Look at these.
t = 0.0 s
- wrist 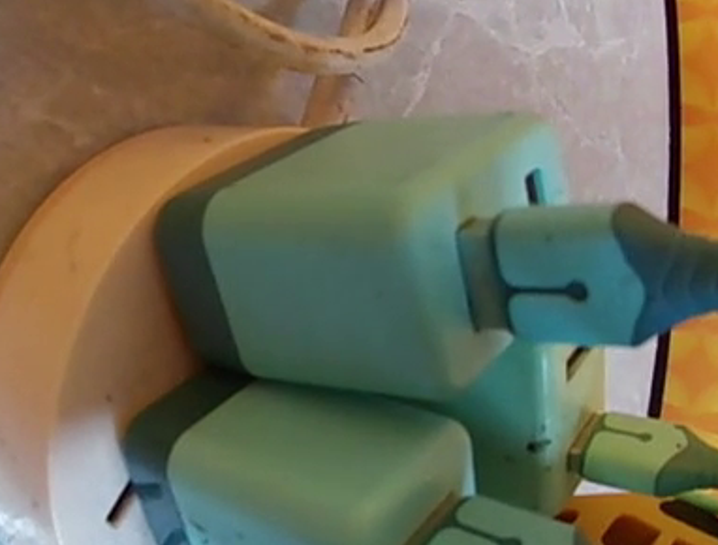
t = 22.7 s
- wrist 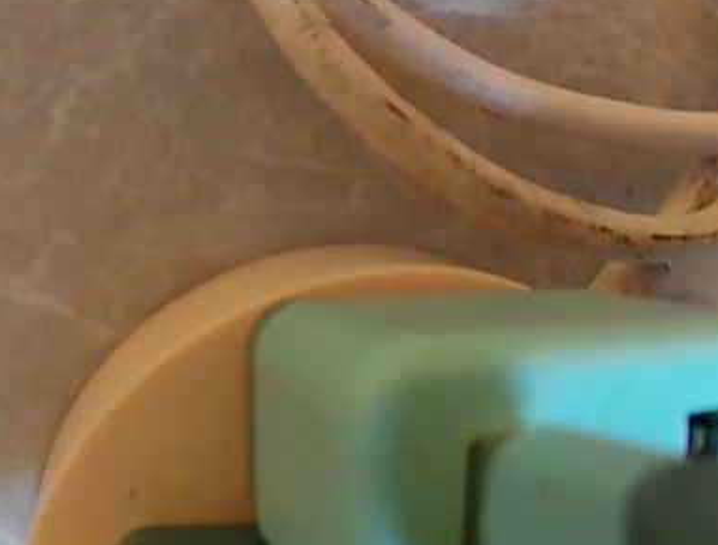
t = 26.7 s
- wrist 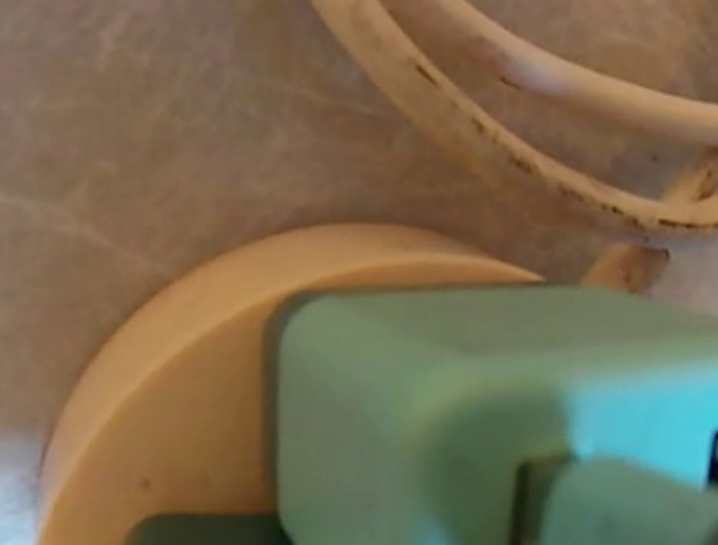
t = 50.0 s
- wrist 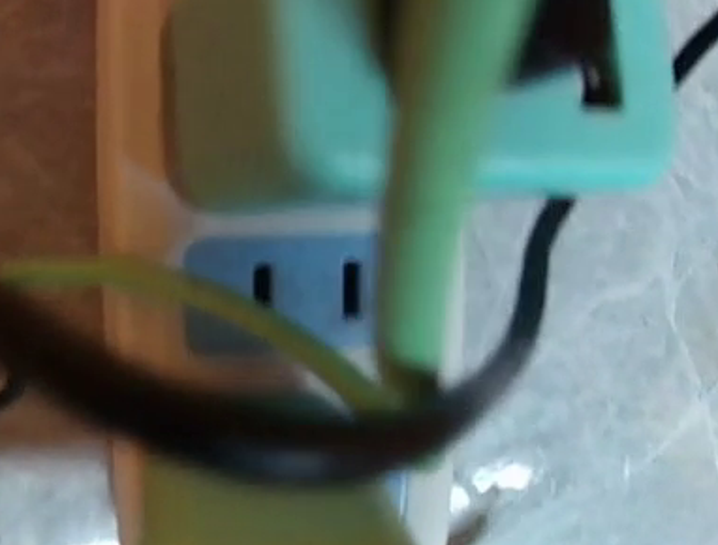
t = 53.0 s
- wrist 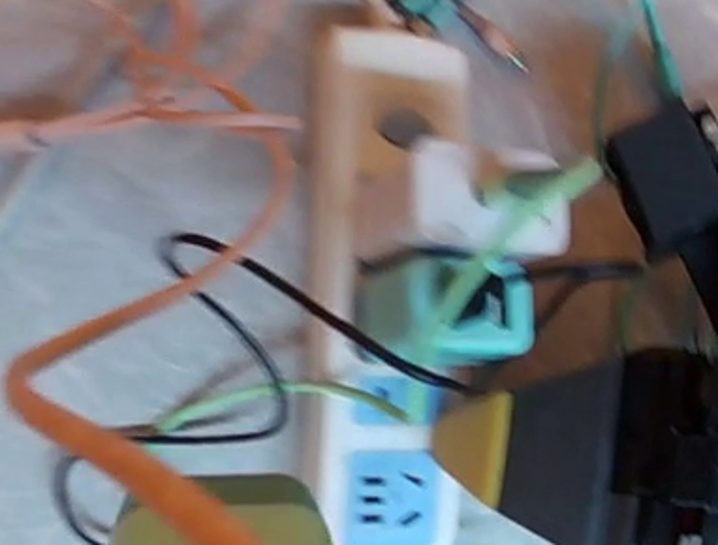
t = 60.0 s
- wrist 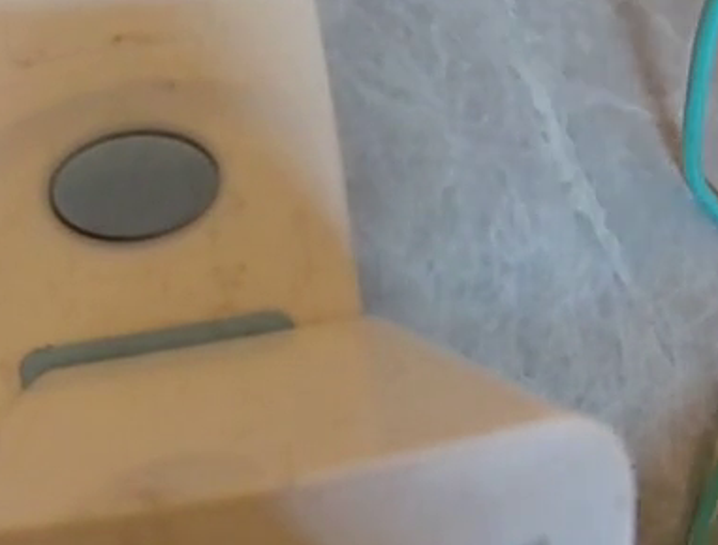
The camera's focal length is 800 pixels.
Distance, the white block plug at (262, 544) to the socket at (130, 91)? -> 5.6 cm.
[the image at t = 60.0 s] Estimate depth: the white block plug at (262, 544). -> 5.3 cm.
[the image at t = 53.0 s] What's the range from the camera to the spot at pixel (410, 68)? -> 27.1 cm.
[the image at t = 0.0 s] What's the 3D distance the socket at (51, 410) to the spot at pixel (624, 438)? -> 9.2 cm.
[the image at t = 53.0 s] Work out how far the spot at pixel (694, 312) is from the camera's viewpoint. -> 34.2 cm.
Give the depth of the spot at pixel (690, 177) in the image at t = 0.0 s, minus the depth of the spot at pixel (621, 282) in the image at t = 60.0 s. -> 40.5 cm.
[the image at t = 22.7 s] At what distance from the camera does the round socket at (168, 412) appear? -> 8.9 cm.
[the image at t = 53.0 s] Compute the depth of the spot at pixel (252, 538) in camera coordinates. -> 7.6 cm.
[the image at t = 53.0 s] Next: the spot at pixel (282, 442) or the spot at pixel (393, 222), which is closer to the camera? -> The spot at pixel (393, 222).
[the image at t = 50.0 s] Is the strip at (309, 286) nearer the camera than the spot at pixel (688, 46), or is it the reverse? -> The strip at (309, 286).
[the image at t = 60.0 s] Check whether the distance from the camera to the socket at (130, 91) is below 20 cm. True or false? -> True.
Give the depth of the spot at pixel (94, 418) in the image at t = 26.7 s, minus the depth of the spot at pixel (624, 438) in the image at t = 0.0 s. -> -3.6 cm.
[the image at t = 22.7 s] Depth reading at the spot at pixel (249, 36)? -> 11.5 cm.
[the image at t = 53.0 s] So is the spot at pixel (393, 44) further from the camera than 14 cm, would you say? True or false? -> True.
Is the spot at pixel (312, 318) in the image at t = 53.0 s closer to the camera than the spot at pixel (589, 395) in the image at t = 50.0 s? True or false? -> False.
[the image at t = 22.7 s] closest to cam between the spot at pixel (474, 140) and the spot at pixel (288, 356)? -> The spot at pixel (288, 356).
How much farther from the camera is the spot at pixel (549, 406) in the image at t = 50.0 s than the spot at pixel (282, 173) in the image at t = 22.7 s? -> 4.2 cm.
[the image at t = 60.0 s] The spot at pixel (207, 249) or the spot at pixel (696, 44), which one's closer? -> The spot at pixel (207, 249).
